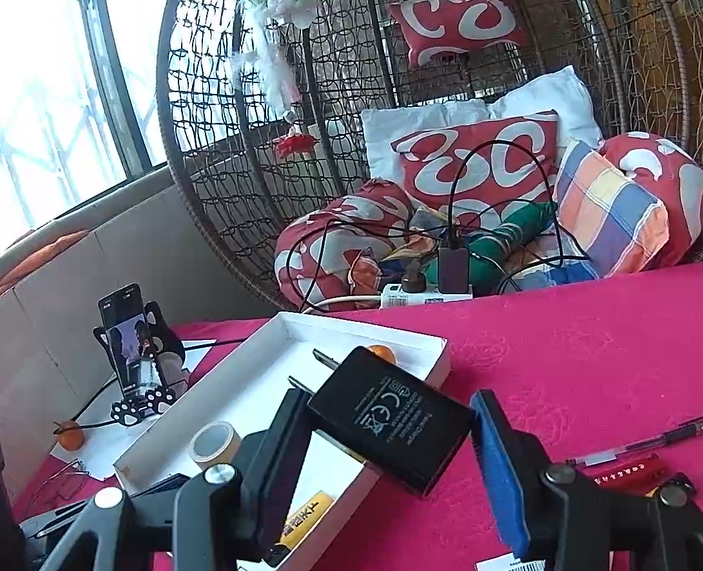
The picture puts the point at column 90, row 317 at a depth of 58.5 cm.
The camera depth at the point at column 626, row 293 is 37.4 cm.
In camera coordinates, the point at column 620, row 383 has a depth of 28.2 cm.
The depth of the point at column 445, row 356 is 36.5 cm.
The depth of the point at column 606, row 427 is 25.5 cm.
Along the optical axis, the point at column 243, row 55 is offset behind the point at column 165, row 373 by 20.4 cm.
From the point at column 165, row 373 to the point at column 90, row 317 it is 24.1 cm.
